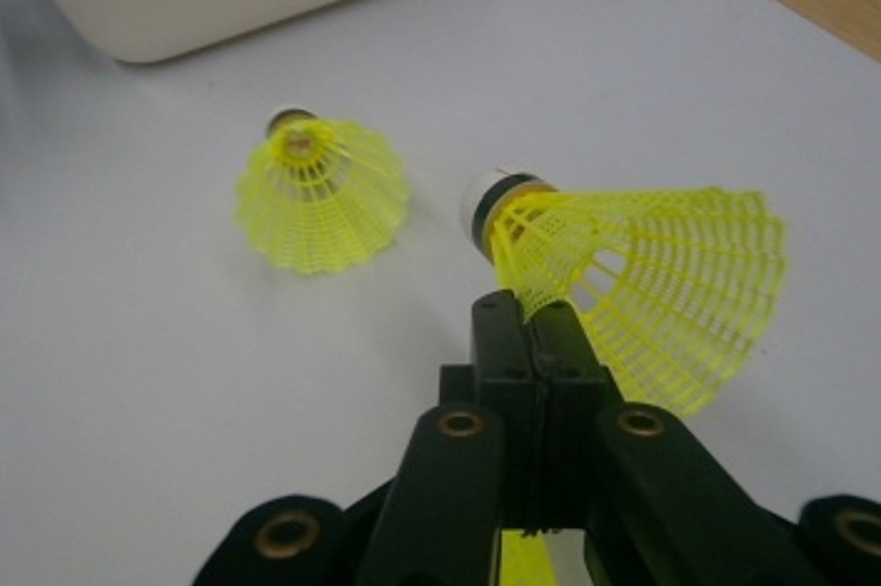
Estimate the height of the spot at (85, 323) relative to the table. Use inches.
0.0
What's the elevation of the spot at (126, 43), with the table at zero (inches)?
0.7
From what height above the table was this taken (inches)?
7.5
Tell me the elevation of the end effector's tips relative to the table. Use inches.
3.5
